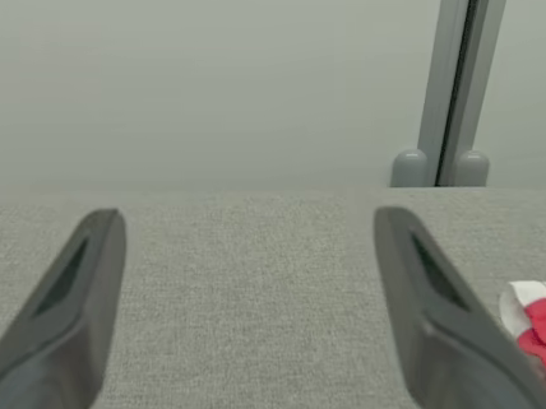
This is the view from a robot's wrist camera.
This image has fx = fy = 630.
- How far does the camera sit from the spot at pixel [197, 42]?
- About 65.6 cm
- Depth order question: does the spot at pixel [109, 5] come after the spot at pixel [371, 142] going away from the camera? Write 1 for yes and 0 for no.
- 0
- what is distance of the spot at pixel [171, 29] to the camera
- About 64.7 cm
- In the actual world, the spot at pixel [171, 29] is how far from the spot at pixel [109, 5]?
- About 6.7 cm
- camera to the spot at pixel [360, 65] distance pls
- About 68.0 cm
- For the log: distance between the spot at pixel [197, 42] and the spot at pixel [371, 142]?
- About 23.1 cm
